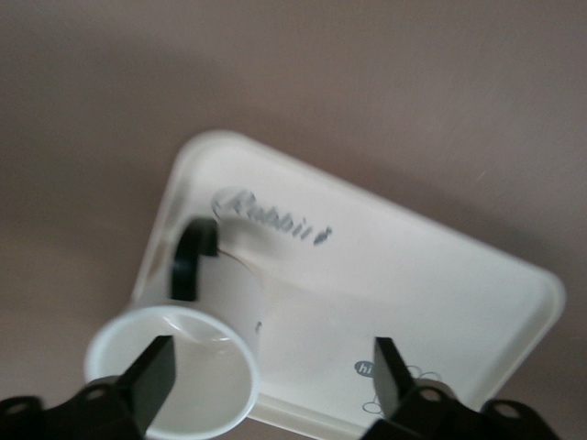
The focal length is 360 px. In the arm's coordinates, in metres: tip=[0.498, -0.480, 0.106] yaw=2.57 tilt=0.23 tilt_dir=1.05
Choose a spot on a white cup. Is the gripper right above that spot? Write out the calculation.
White cup: pixel (228, 293)
Where the gripper would land: (280, 263)
Offset right in the image ≈ -0.029 m
Offset up in the image ≈ 0.003 m
Image right, in the arm's axes = (cos(yaw), sin(yaw)) = (cos(2.57), sin(2.57)) = (-0.841, 0.541)
Image up, in the arm's axes = (-sin(yaw), cos(yaw)) = (-0.541, -0.841)
Move = offset right * image right + offset up * image up = -0.029 * (-0.841, 0.541) + 0.003 * (-0.541, -0.841) = (0.023, -0.018) m
Target = tip + move = (0.498, -0.480) + (0.023, -0.018) = (0.521, -0.498) m
Length of the move = sqrt(0.023^2 + (-0.018)^2) = 0.029 m
Lined up (within 0.02 m)? 0.029 >= 0.02, so no
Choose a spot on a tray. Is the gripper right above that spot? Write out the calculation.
Tray: pixel (413, 275)
Where the gripper would land: (280, 263)
Offset right in the image ≈ 0.101 m
Offset up in the image ≈ -0.012 m
Image right, in the arm's axes = (cos(yaw), sin(yaw)) = (cos(2.57), sin(2.57)) = (-0.841, 0.541)
Image up, in the arm's axes = (-sin(yaw), cos(yaw)) = (-0.541, -0.841)
Move = offset right * image right + offset up * image up = 0.101 * (-0.841, 0.541) + (-0.012) * (-0.541, -0.841) = (-0.078, 0.065) m
Target = tip + move = (0.498, -0.480) + (-0.078, 0.065) = (0.420, -0.415) m
Length of the move = sqrt((-0.078)^2 + 0.065^2) = 0.102 m
Lined up (within 0.02 m)? 0.102 >= 0.02, so no
